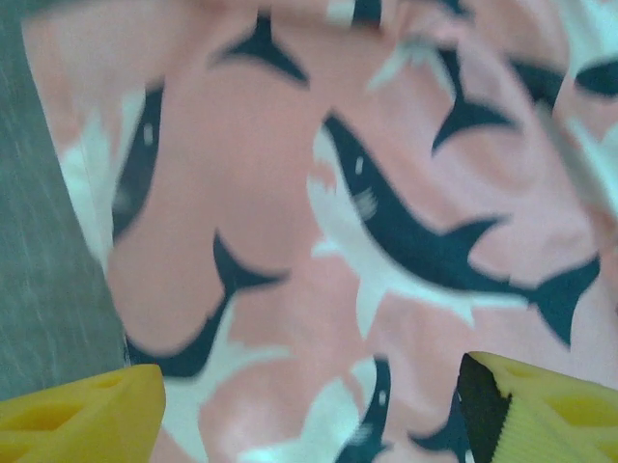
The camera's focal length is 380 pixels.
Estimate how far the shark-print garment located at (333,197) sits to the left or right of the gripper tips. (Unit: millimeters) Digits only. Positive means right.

12

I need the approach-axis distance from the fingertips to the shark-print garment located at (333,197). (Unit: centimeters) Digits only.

11.5

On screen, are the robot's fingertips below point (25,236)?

yes

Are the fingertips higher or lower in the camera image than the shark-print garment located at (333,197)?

lower

